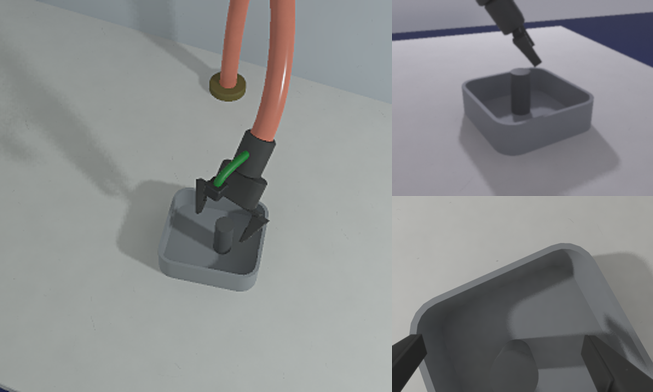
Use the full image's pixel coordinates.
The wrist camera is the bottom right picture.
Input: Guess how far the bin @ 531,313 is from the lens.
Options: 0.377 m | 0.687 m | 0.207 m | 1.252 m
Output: 0.207 m
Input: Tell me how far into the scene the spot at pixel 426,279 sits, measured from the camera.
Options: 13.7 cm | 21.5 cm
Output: 21.5 cm
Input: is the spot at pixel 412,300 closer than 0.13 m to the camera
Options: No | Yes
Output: No
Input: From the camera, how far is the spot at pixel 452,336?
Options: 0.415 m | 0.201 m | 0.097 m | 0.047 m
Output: 0.201 m
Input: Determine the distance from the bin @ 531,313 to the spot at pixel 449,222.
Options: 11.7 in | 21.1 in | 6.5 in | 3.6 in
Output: 6.5 in
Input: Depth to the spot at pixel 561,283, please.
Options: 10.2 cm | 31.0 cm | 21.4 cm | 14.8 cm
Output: 21.4 cm
